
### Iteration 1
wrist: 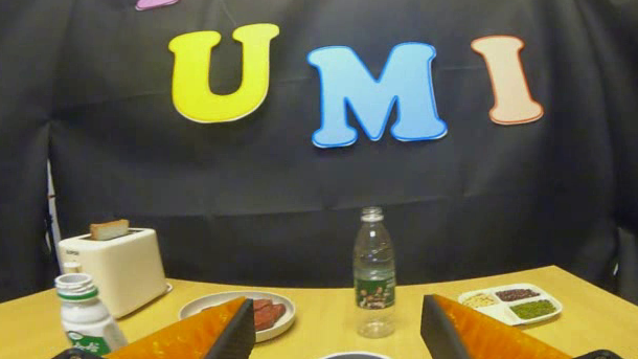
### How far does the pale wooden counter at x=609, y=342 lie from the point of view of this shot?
Depth: 0.272 metres.

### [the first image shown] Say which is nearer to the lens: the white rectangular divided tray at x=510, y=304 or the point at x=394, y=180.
The white rectangular divided tray at x=510, y=304 is closer.


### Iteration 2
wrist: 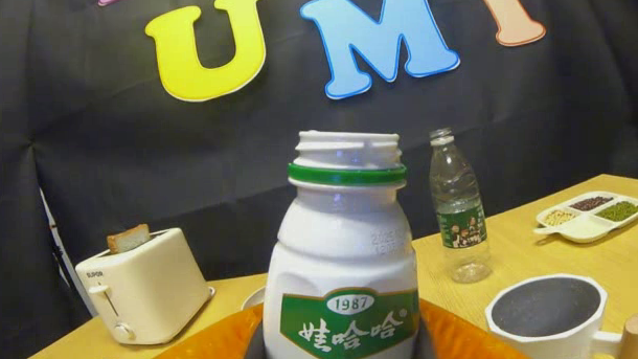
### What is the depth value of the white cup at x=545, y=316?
Maybe 0.167 metres.

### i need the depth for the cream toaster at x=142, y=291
I'd say 0.403 metres.

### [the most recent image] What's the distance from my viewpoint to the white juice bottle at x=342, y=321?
Approximately 0.098 metres.

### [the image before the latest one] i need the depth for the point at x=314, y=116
Close to 0.830 metres.


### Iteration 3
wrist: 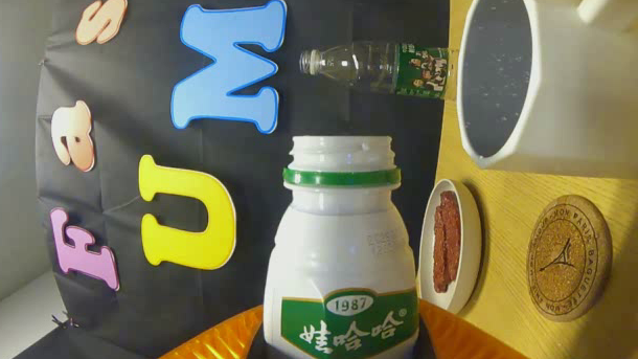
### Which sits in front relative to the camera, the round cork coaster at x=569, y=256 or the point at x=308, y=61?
It looks like the round cork coaster at x=569, y=256 is nearer.

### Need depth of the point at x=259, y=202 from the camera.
Somewhere near 0.776 metres.

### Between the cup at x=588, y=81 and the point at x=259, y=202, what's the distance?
My estimate is 0.740 metres.

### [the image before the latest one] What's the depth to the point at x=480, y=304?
Looks like 0.340 metres.

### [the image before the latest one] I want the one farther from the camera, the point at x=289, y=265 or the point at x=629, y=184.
The point at x=629, y=184.


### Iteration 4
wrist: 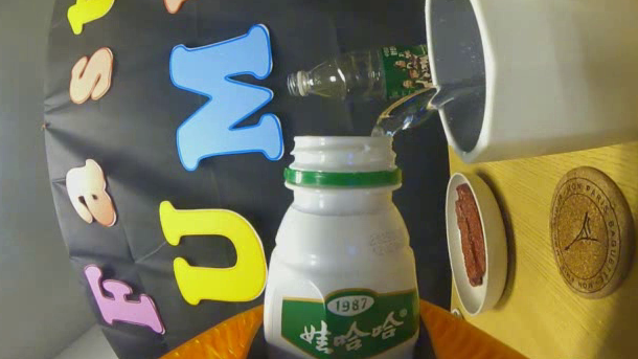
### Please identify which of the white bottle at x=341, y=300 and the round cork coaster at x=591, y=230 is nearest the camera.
The white bottle is nearer.

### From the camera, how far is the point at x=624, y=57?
Looks like 0.067 metres.

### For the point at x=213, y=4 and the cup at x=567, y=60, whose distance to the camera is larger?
That's the point at x=213, y=4.


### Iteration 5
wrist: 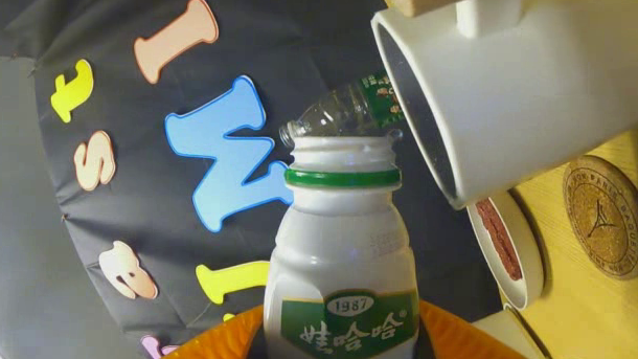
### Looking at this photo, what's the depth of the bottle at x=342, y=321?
Its depth is about 0.099 metres.

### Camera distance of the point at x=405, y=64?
0.127 metres or so.

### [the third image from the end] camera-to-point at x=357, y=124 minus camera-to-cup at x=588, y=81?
That's about 0.638 metres.

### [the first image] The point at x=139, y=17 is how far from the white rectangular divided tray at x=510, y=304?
Estimated: 1.268 metres.

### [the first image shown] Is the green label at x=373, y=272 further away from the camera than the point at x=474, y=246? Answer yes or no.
No.

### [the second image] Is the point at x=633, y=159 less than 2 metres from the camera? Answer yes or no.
Yes.

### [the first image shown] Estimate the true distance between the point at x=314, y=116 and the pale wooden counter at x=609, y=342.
Roughly 0.801 metres in a straight line.

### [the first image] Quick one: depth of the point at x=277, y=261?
Approximately 0.833 metres.

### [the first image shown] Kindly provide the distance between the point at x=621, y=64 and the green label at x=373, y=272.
Approximately 0.955 metres.

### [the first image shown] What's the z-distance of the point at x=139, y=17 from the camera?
About 0.869 metres.

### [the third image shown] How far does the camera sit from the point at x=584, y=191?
About 0.174 metres from the camera.

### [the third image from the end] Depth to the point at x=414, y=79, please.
Looks like 0.328 metres.

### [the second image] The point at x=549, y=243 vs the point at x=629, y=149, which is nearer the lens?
The closer one is the point at x=549, y=243.

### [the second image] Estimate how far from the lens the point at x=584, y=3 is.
Looks like 0.661 metres.

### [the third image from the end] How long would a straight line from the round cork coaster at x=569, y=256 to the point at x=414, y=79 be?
Straight line: 0.244 metres.

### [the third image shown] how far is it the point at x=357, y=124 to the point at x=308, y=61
Looks like 0.377 metres.

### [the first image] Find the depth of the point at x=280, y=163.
0.836 metres or so.

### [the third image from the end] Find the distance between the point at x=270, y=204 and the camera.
Estimated at 0.772 metres.

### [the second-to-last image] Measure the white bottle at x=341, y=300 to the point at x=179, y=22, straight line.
That's roughly 0.909 metres.

